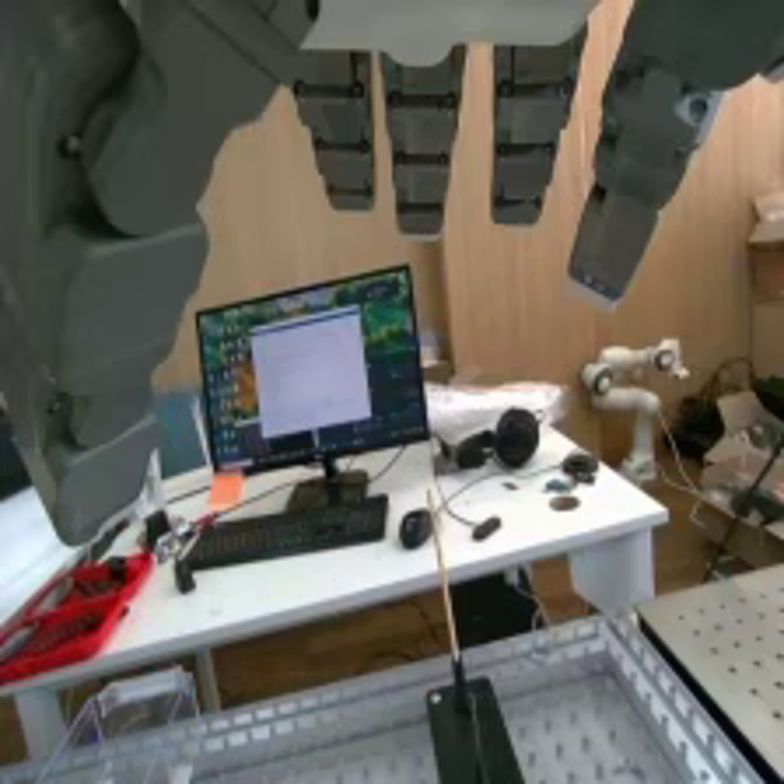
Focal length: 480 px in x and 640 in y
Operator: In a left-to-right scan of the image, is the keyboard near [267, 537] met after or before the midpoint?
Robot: before
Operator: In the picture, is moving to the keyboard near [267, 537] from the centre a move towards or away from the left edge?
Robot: towards
